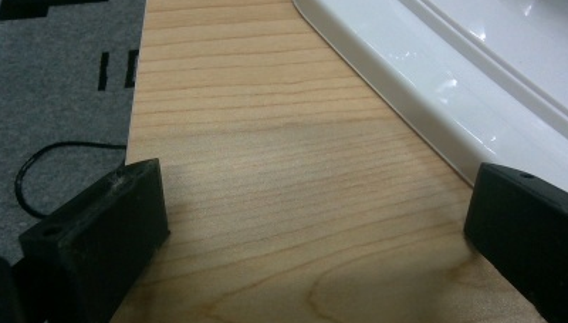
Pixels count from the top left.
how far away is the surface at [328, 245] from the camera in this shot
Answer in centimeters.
About 9.7cm
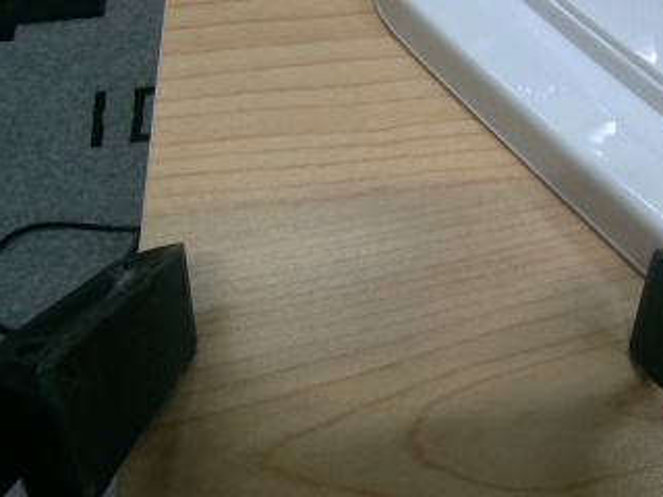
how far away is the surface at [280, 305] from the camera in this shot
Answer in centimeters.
About 10.5cm
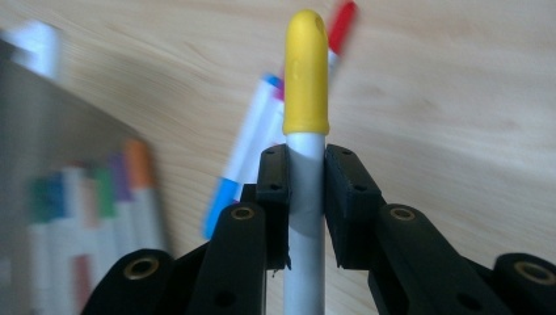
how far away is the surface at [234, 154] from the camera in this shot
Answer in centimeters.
About 21.8cm
